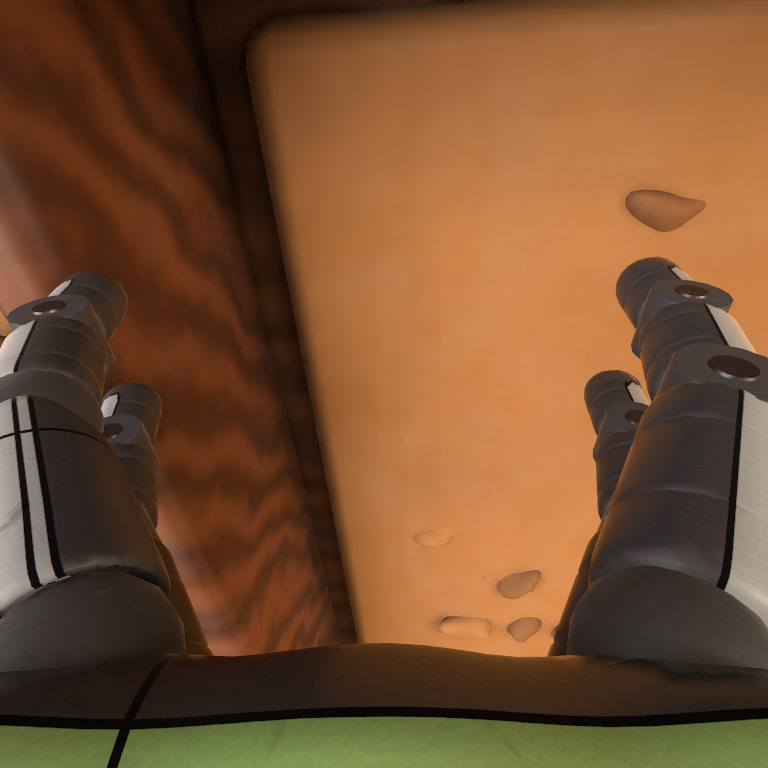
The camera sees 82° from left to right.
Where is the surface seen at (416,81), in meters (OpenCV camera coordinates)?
(0.014, -0.127, 0.186)

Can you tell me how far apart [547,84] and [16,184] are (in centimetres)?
19.1

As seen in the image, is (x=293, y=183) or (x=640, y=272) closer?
(x=640, y=272)

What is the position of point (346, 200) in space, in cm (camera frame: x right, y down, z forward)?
(-1.8, -8.9, 21.4)

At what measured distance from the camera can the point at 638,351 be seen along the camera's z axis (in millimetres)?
107

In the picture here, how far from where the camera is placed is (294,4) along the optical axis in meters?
0.20

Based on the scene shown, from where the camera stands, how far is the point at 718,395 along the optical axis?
6.6 centimetres

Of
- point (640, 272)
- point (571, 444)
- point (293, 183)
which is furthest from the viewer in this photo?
point (571, 444)

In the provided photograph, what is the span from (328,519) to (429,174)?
308 millimetres

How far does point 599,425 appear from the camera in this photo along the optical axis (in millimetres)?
130

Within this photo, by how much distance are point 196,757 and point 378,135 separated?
21.7 cm

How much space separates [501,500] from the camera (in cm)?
33.1

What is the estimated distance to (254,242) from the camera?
0.26 meters

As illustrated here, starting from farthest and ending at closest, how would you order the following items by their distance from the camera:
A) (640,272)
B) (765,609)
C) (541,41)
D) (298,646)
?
(298,646) > (541,41) > (640,272) > (765,609)

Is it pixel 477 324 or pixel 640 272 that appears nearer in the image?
pixel 640 272

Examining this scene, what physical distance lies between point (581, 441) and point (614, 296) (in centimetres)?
10.3

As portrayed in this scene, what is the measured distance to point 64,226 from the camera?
0.420 ft

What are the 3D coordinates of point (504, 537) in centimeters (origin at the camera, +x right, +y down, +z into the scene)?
(9.7, 12.3, 35.6)

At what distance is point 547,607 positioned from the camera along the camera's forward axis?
1.351 ft

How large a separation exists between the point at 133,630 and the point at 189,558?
0.595 ft

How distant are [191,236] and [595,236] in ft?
0.63

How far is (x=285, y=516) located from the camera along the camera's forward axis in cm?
33.0

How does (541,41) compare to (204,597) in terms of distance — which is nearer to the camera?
(541,41)
